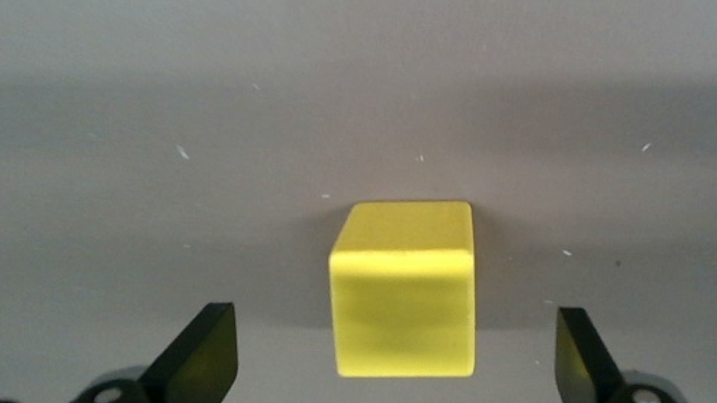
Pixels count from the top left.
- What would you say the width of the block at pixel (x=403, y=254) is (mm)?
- The block at pixel (x=403, y=254): about 49 millimetres.
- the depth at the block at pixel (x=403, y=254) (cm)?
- Looks like 18.9 centimetres.
